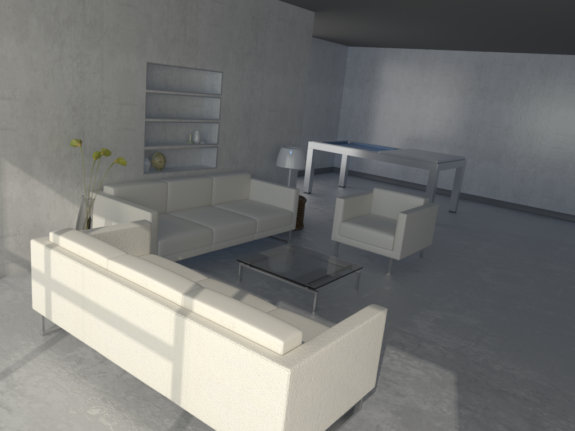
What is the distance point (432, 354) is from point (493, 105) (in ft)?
20.6

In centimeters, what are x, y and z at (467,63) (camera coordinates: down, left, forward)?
(-259, -306, 846)

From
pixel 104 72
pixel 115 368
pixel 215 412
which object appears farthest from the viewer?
pixel 104 72

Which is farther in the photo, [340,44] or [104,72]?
[340,44]

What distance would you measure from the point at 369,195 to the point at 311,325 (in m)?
2.83

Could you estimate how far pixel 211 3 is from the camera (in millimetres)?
4718

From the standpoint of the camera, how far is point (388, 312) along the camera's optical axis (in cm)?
381

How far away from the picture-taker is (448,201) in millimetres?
8458

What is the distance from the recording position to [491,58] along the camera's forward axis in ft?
26.9

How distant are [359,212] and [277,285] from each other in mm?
1462

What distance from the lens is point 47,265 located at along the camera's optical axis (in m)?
2.78

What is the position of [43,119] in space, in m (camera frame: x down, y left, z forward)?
(-0.71, 1.82, 3.71)

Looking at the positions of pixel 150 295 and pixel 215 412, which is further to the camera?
pixel 150 295

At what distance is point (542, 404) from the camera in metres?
2.80

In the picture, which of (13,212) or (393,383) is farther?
(13,212)

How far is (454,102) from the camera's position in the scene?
8.68 m

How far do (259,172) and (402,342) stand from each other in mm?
3053

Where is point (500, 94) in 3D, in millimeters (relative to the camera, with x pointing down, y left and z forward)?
(-2003, -3512, 8206)

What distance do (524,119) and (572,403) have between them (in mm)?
6227

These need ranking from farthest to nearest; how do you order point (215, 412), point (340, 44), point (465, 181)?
point (340, 44)
point (465, 181)
point (215, 412)

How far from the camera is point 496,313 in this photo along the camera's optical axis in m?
3.99

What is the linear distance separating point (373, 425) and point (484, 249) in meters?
3.86

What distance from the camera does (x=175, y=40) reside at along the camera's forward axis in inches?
177
